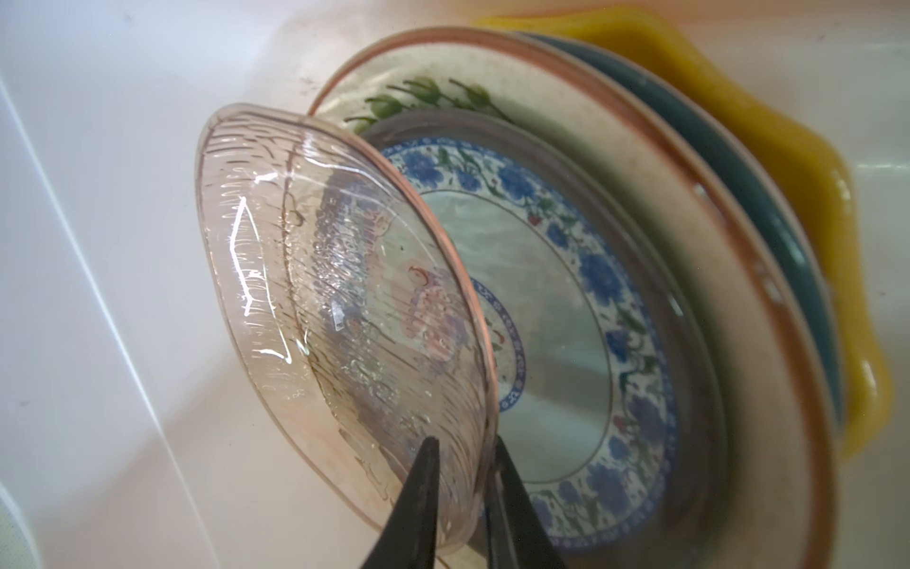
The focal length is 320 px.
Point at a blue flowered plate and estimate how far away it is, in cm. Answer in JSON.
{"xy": [611, 421], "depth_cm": 8.8}
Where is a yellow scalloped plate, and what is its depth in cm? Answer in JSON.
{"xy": [801, 160], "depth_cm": 6.7}
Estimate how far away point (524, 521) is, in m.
0.062
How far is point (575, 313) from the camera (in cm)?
8.6
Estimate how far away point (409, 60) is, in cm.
7.6
